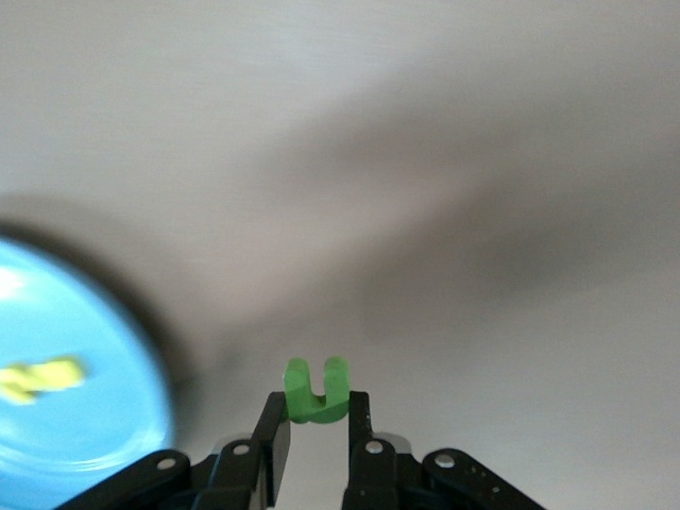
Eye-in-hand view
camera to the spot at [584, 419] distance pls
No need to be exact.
It's about 232 mm away.
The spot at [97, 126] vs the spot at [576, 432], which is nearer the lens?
The spot at [97, 126] is nearer the lens.
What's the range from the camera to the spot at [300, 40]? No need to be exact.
It's 169 mm away.
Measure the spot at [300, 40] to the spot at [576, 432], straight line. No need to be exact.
That's roughly 253 mm.
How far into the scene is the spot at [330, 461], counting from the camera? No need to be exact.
Somewhere near 260 mm.
